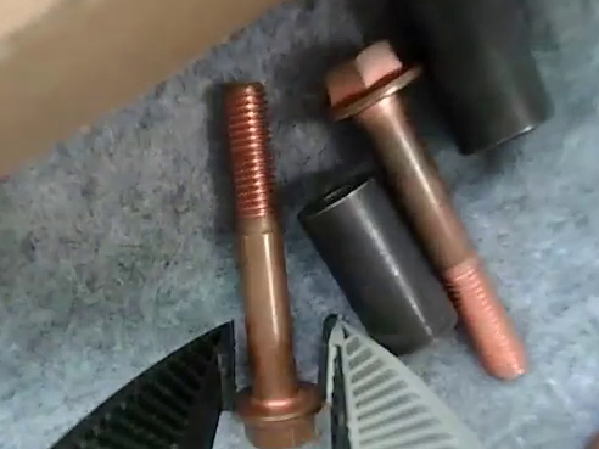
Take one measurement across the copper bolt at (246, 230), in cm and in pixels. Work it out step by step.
Actual span: about 6.8 cm
Edge pixels: (224, 102), (286, 448)
Span in pixels = sqrt((286 - 224)^2 + (448 - 102)^2) = 352 px
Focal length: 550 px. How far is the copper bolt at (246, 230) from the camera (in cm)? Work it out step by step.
Depth = focal length * actual span / span in pixels = 550 * 6.8 / 352 = 10.6 cm
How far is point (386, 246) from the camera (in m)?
0.100
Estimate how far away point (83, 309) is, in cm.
12.0
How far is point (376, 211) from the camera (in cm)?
10.0
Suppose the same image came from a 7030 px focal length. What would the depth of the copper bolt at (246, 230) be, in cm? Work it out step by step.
Depth = focal length * actual span / span in pixels = 7030 * 6.8 / 352 = 135.8 cm
